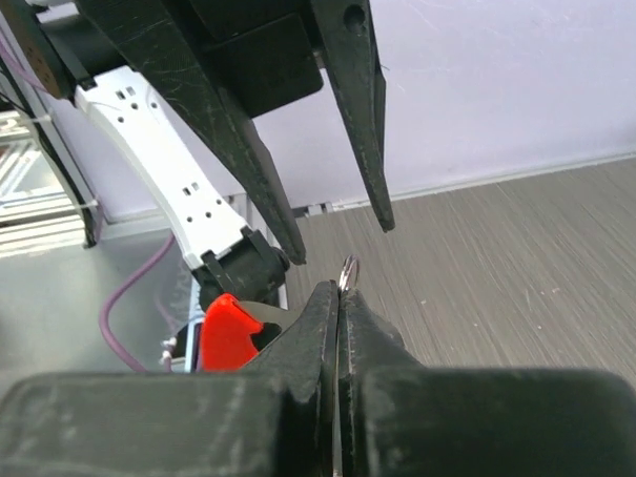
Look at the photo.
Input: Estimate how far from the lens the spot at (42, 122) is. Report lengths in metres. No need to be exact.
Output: 0.64m
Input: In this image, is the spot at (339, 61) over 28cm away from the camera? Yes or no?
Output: no
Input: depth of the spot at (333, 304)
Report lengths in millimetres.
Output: 126mm
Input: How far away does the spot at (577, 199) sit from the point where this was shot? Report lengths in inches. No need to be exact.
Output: 27in
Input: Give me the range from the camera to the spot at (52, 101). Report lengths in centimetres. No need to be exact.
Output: 64cm
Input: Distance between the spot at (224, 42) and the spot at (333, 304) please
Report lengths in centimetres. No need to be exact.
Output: 11cm
